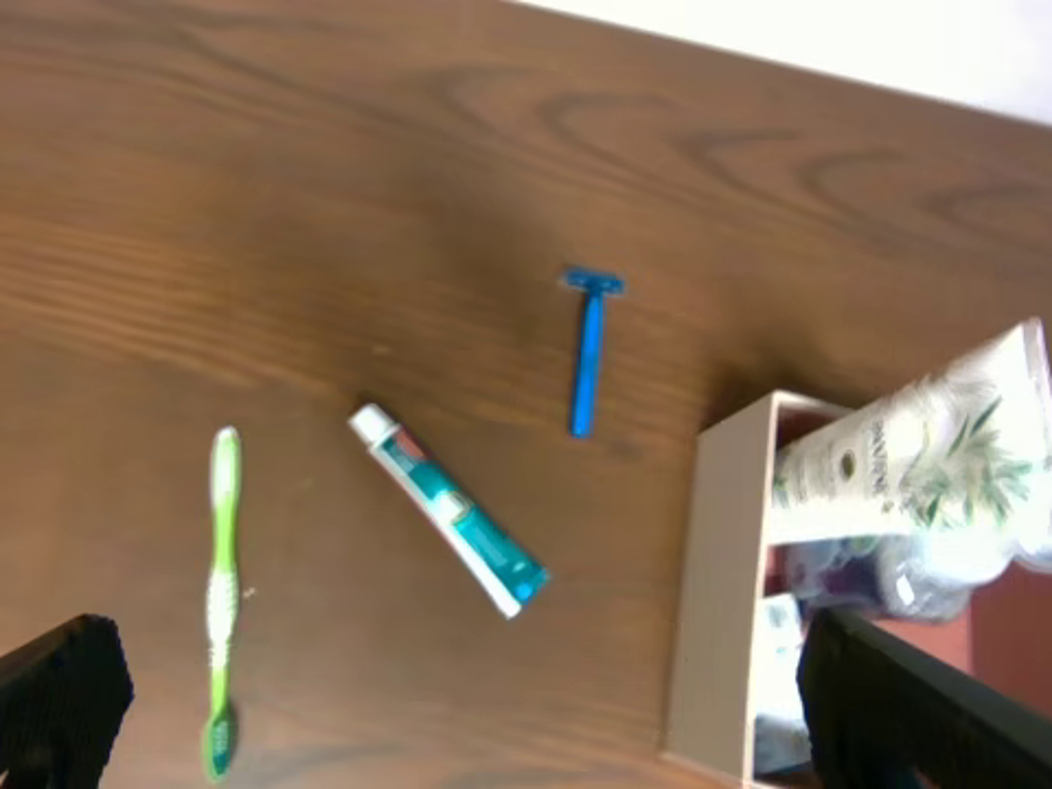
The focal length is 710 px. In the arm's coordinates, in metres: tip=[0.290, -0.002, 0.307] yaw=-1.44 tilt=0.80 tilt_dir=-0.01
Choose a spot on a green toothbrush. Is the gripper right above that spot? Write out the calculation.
Green toothbrush: pixel (218, 735)
Going straight down, the gripper lands at: (361, 644)
Error right in the image ≈ -0.072 m
Error up in the image ≈ -0.046 m
Image right, in the arm's axes = (cos(yaw), sin(yaw)) = (cos(-1.44), sin(-1.44)) = (0.130, -0.991)
Image up, in the arm's axes = (-sin(yaw), cos(yaw)) = (0.991, 0.130)
Move = error right · image right + error up · image up = -0.072 · (0.130, -0.991) + (-0.046) · (0.991, 0.130) = (-0.055, 0.065) m
Target = tip + move = (0.290, -0.002) + (-0.055, 0.065) = (0.235, 0.063) m
Distance to move = √((-0.055)² + 0.065²) = 0.085 m
Lined up (within 0.02 m)? 0.085 ≥ 0.02, so no
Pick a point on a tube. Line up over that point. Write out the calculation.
Tube: pixel (511, 577)
Going straight down, the gripper lands at: (361, 644)
Error right in the image ≈ 0.082 m
Error up in the image ≈ 0.036 m
Image right, in the arm's axes = (cos(yaw), sin(yaw)) = (cos(-1.44), sin(-1.44)) = (0.130, -0.991)
Image up, in the arm's axes = (-sin(yaw), cos(yaw)) = (0.991, 0.130)
Move = error right · image right + error up · image up = 0.082 · (0.130, -0.991) + 0.036 · (0.991, 0.130) = (0.046, -0.077) m
Target = tip + move = (0.290, -0.002) + (0.046, -0.077) = (0.336, -0.079) m
Distance to move = √(0.046² + (-0.077)²) = 0.090 m
Already lined up (within 0.02 m)? 0.090 ≥ 0.02, so no
